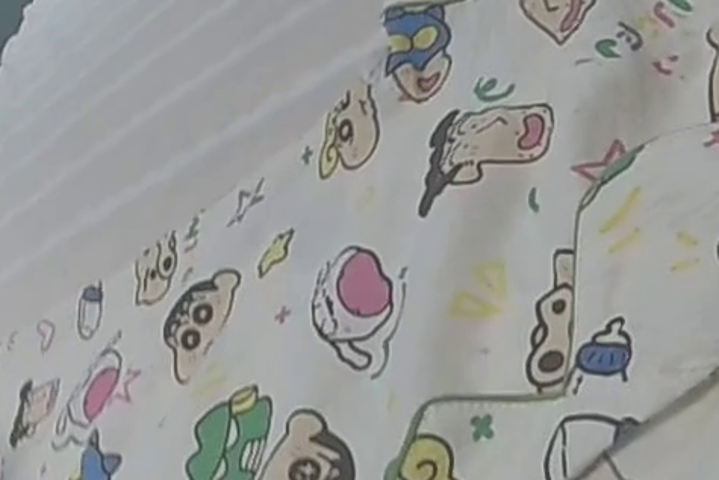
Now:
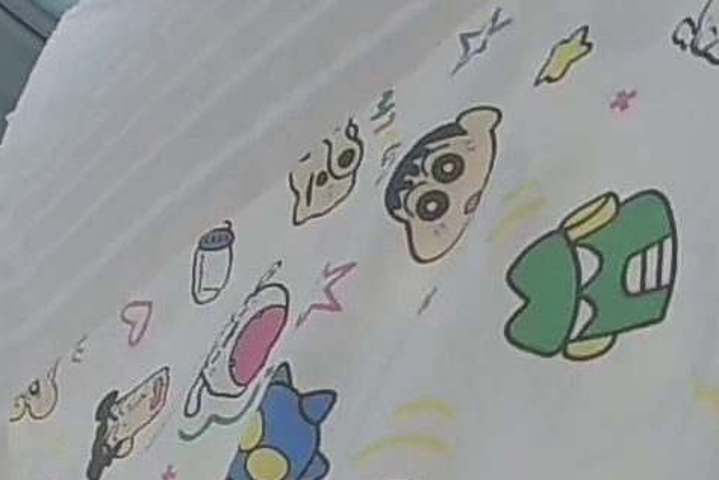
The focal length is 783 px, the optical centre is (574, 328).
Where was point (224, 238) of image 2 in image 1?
[98, 295]
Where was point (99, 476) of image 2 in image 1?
[15, 444]
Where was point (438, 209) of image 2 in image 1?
[192, 343]
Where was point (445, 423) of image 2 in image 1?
out of view
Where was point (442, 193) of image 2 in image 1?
[197, 332]
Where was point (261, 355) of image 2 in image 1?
[99, 405]
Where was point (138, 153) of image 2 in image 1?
[82, 150]
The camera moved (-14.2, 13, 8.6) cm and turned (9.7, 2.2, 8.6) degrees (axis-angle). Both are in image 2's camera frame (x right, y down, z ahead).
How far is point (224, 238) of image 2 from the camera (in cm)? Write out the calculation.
In image 1: (98, 295)
Lens distortion: too large to triangulate
Depth ≈ 31.6 cm
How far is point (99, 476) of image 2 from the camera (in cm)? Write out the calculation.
In image 1: (15, 444)
Lens distortion: too large to triangulate
Depth ≈ 29.1 cm
